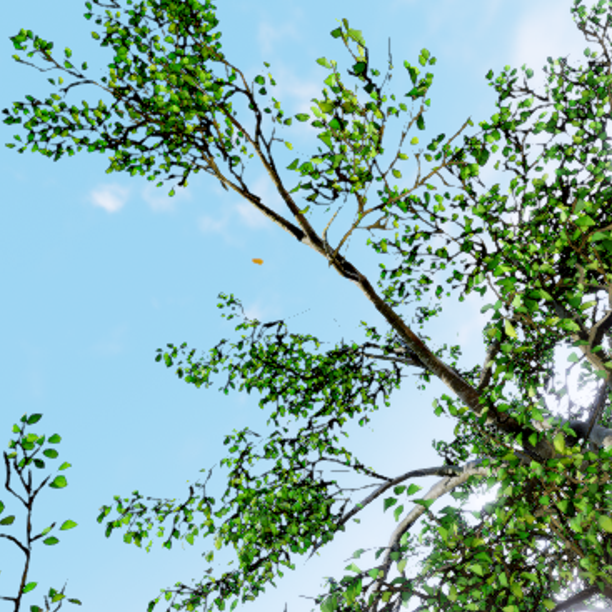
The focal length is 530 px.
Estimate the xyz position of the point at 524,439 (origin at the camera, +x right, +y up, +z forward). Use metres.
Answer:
(3.11, -1.87, 7.82)

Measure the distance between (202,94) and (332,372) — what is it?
14.3ft

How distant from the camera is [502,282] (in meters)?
3.64

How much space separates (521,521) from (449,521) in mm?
1997

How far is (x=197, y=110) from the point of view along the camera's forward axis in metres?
5.50

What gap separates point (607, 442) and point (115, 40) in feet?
29.2

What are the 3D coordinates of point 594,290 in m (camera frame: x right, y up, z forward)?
(4.00, 0.24, 7.46)

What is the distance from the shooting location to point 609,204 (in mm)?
7061

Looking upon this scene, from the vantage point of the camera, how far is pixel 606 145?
21.3ft

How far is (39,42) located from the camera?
6.86 meters

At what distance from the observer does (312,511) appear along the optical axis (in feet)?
28.4

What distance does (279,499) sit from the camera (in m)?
6.85

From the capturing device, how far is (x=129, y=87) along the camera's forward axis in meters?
7.84

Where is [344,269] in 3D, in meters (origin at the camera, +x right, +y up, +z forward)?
(0.56, 0.58, 7.94)

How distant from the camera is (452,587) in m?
4.92

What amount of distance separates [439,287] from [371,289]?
1119 millimetres
